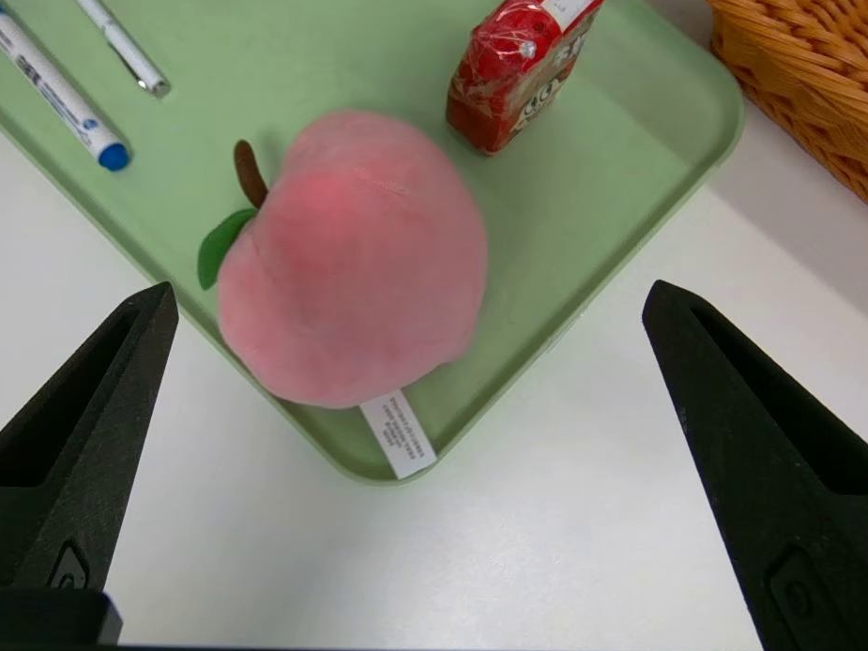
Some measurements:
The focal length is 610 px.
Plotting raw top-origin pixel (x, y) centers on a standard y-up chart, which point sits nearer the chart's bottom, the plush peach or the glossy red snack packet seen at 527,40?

The glossy red snack packet

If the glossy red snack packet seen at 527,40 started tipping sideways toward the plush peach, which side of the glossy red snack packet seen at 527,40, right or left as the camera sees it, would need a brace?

Left

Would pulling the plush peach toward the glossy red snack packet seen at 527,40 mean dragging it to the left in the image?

No

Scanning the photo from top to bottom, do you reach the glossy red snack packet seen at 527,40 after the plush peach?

No

